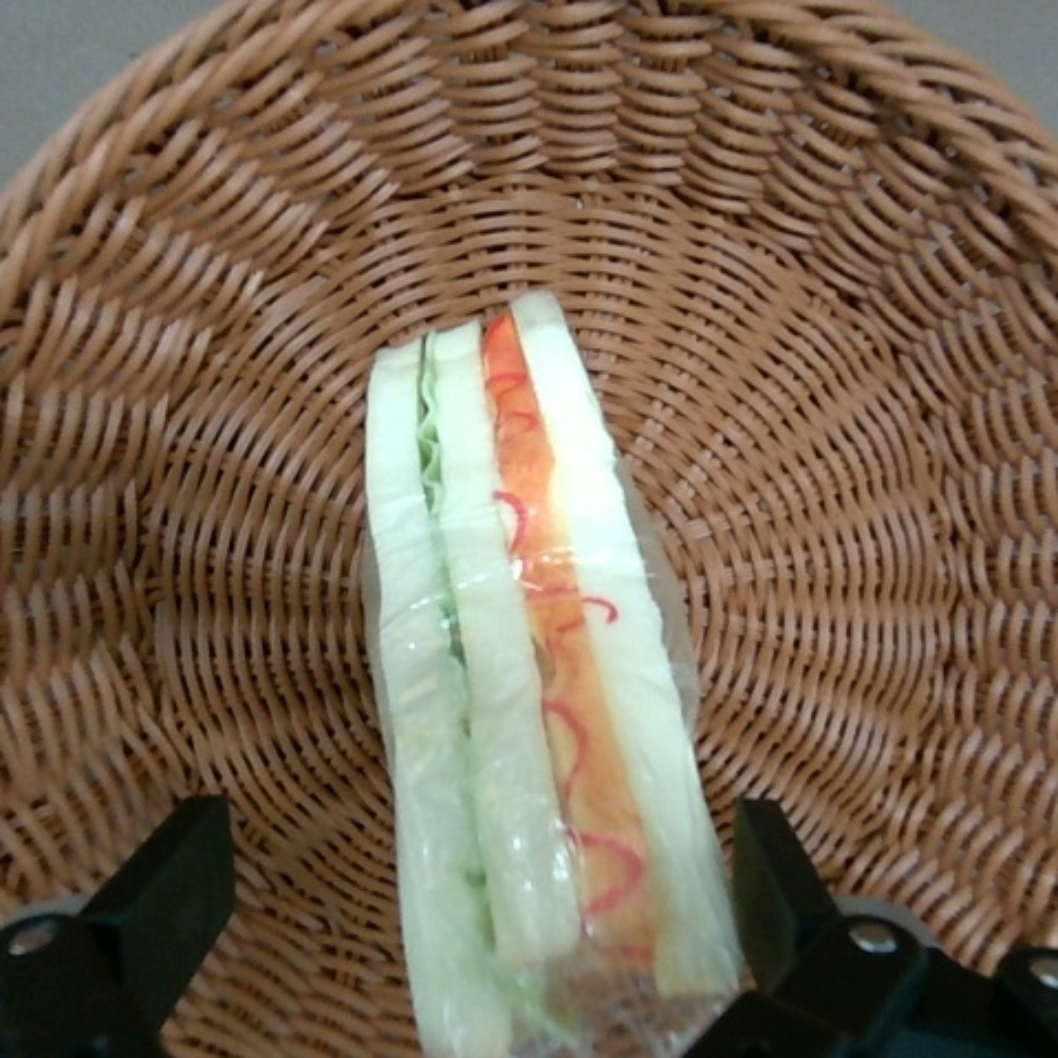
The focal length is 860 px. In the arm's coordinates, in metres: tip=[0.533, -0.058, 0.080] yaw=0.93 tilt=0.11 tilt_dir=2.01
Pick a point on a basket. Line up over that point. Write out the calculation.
Basket: pixel (900, 441)
Where the gripper would land: (489, 814)
Gap right in the image: about 0.109 m
Gap up in the image: about 0.073 m
Image right, in the arm's axes = (cos(yaw), sin(yaw)) = (cos(0.93), sin(0.93)) = (0.598, 0.802)
Image up, in the arm's axes = (-sin(yaw), cos(yaw)) = (-0.802, 0.598)
Move = gap right * image right + gap up * image up = 0.109 * (0.598, 0.802) + 0.073 * (-0.802, 0.598) = (0.007, 0.131) m
New position = tip + move = (0.533, -0.058) + (0.007, 0.131) = (0.540, 0.073) m
Length of the move = sqrt(0.007^2 + 0.131^2) = 0.131 m
Lined up before moving (within 0.02 m)? 0.131 >= 0.02, so no
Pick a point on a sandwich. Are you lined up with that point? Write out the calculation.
Sandwich: pixel (525, 728)
Where the gripper would land: (489, 814)
Gap right in the image: about 0.006 m
Gap up in the image: about 0.024 m
Image right, in the arm's axes = (cos(yaw), sin(yaw)) = (cos(0.93), sin(0.93)) = (0.598, 0.802)
Image up, in the arm's axes = (-sin(yaw), cos(yaw)) = (-0.802, 0.598)
Move = gap right * image right + gap up * image up = 0.006 * (0.598, 0.802) + 0.024 * (-0.802, 0.598) = (-0.016, 0.019) m
New position = tip + move = (0.533, -0.058) + (-0.016, 0.019) = (0.517, -0.039) m
Length of the move = sqrt((-0.016)^2 + 0.019^2) = 0.025 m
Lined up (within 0.02 m)? 0.025 >= 0.02, so no
